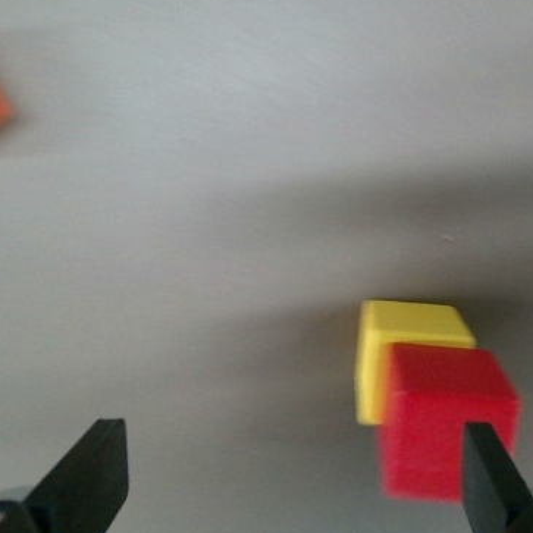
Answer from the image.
Still short of the deep red block at [448, 438] after the jaws advance 5.3 cm straight ahead? Answer yes or no.
No
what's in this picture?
A red block and a yellow block close together on a plain grey surface, with two black gripper fingers at the bottom and a bit of something orange at the left edge.
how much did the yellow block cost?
Can't tell its price from a photo.
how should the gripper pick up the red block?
pinch it by opposite sides
